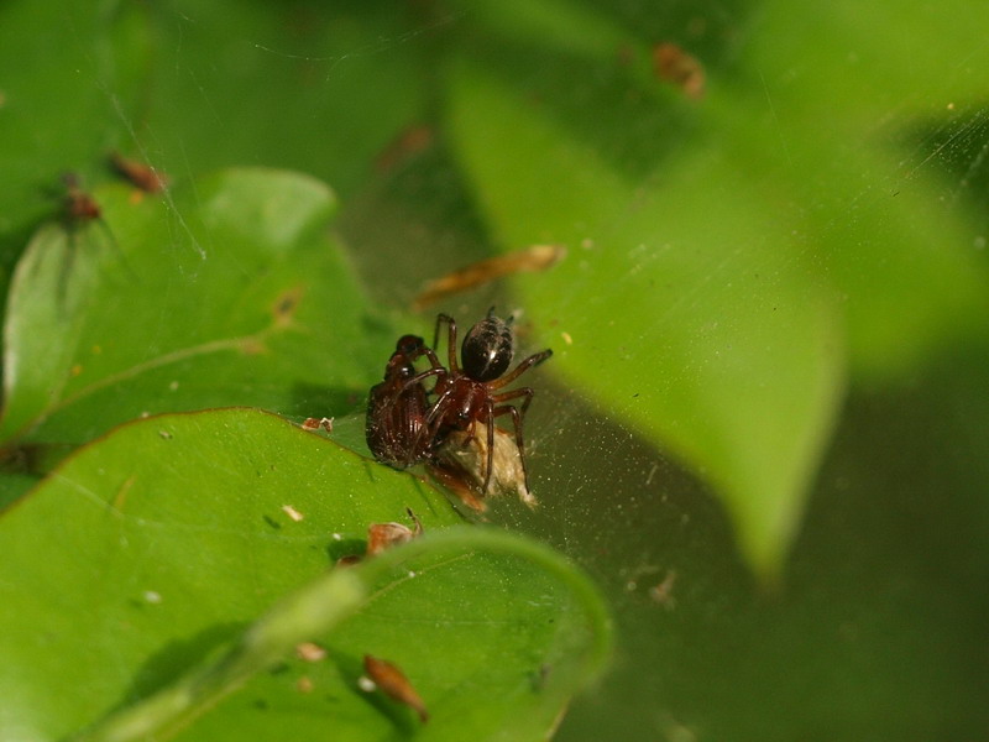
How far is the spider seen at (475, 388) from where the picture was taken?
It's roughly 1.6in from the lens.
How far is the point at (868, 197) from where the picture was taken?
It's roughly 1.4in from the lens.
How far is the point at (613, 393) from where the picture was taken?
It's roughly 1.4in from the lens.
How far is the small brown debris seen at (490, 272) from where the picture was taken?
It's roughly 1.8in from the lens.
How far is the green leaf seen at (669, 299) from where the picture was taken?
It's roughly 1.5in from the lens.
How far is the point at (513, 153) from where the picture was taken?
It's roughly 1.9in from the lens.
